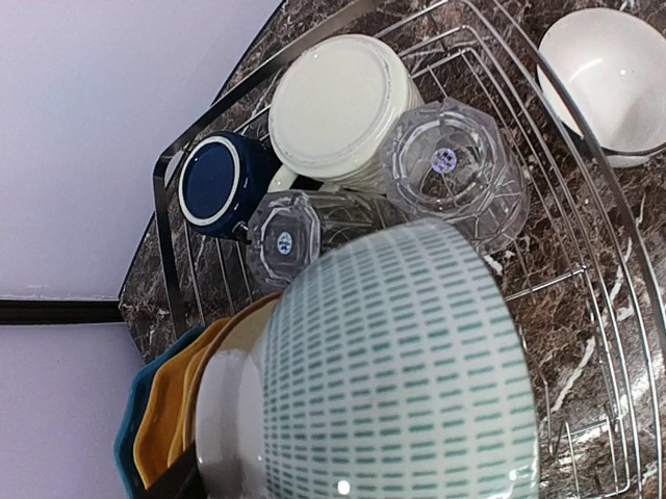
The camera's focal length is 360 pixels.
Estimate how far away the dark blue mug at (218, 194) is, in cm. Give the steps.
Real size ≈ 7.8 cm
Edges: (201, 233), (244, 137)
Size in the image = √((244 − 201)² + (233 − 137)²) = 105 px
Distance = focal length × real size / size in the image = 360 × 7.8 / 105 = 26.7 cm
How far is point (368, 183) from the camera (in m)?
0.22
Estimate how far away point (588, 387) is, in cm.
19.9
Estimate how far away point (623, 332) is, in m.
0.19
